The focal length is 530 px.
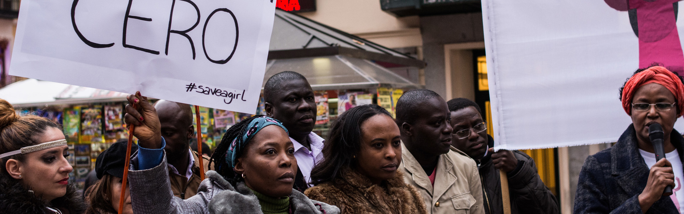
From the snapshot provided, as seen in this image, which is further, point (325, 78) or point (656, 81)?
point (325, 78)

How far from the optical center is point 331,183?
2.57 m

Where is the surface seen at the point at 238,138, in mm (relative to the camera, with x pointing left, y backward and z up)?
(427, -2191, -132)

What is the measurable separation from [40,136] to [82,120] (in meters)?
5.82

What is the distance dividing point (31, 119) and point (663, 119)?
302cm

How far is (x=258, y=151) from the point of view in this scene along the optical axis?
6.98 ft

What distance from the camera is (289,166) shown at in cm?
214

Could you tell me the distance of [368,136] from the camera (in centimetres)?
263

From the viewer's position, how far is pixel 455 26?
31.0ft

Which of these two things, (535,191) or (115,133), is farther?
(115,133)

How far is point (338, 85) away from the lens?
260 inches

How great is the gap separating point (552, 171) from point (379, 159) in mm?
6731

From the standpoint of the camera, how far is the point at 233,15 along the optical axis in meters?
2.47

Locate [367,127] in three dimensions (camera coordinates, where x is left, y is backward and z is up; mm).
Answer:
(-125, -2650, -102)

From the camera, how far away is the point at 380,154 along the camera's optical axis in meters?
2.59

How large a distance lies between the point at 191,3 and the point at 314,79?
4452mm

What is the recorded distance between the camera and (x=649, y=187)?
101 inches

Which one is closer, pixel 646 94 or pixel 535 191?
pixel 646 94

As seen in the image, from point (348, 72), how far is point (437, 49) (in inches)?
130

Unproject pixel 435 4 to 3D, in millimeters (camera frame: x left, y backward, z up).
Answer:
(-1459, -8258, 1598)

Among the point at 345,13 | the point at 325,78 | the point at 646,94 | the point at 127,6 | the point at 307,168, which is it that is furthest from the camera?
the point at 345,13

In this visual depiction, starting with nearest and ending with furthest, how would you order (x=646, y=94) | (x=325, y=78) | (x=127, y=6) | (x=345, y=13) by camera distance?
(x=127, y=6) → (x=646, y=94) → (x=325, y=78) → (x=345, y=13)

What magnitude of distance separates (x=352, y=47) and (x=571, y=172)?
160 inches
